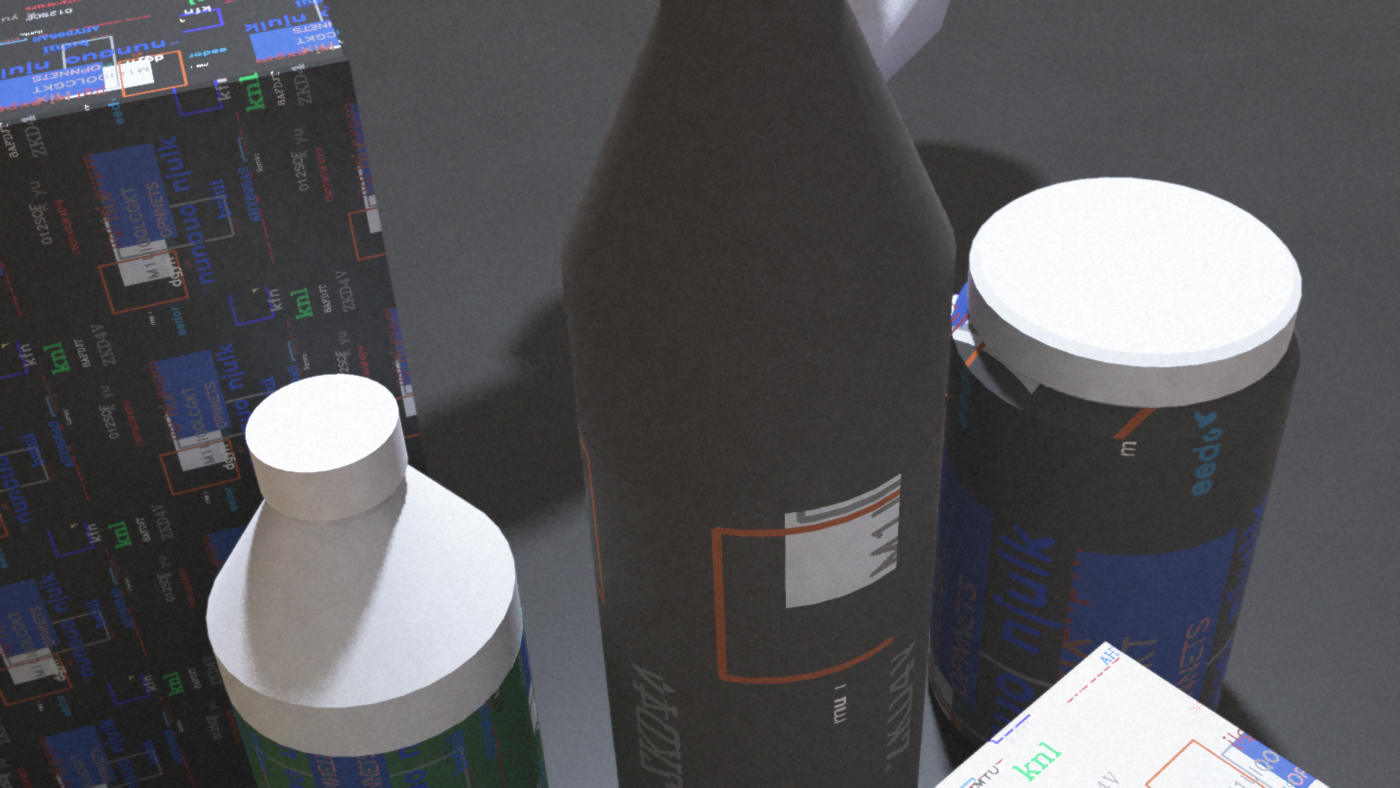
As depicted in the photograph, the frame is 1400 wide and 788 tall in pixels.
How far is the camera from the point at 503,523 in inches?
20.97

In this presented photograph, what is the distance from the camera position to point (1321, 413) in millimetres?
559

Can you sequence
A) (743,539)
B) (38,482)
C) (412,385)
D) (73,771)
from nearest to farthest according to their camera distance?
(743,539) → (38,482) → (73,771) → (412,385)

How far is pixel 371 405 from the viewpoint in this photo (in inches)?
13.15

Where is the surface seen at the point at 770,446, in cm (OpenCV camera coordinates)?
(1.3, 1.0, 30.3)

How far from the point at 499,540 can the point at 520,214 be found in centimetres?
32.6

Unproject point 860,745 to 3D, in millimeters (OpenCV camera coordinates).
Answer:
(35, 77, 365)

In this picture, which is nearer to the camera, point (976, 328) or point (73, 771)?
point (976, 328)

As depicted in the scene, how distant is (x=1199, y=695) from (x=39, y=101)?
0.309 meters

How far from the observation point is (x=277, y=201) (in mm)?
351

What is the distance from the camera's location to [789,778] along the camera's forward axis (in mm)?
364

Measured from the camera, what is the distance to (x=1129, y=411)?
36.3 cm

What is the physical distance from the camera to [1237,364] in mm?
357

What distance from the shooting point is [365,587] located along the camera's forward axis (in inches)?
13.12

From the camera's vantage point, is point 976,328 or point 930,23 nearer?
point 976,328

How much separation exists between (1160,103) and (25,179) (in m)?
0.522

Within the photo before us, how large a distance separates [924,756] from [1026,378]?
132 millimetres
